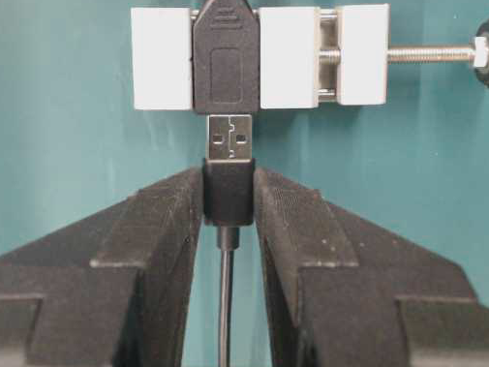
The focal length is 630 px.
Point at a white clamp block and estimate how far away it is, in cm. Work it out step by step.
Pixel: (162, 30)
Edges: (161, 7), (162, 109)
Apparent size = √((162 - 161)² + (109 - 7)²) = 102 px
Physical size ≈ 2.7 cm
Depth = focal length · physical size / apparent size = 630 · 2.7 / 102 = 16.7 cm
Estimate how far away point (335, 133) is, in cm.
18.6
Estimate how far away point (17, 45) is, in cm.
17.6
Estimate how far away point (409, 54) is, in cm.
16.6
